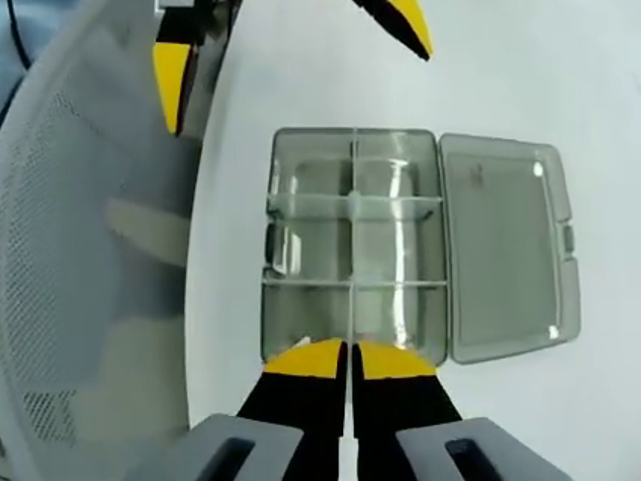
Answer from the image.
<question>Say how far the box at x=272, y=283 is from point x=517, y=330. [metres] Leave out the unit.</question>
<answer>0.186</answer>
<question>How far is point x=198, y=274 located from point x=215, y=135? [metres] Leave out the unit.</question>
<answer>0.126</answer>
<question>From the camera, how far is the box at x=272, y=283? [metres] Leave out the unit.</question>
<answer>0.237</answer>
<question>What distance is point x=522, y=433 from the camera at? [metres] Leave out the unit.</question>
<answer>0.201</answer>
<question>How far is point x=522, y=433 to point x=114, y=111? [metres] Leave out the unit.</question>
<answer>0.446</answer>
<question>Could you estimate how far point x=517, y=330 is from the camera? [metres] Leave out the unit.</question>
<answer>0.197</answer>
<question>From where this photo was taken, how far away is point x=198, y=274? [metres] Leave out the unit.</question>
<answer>0.253</answer>
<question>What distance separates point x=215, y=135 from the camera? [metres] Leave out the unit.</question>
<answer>0.275</answer>
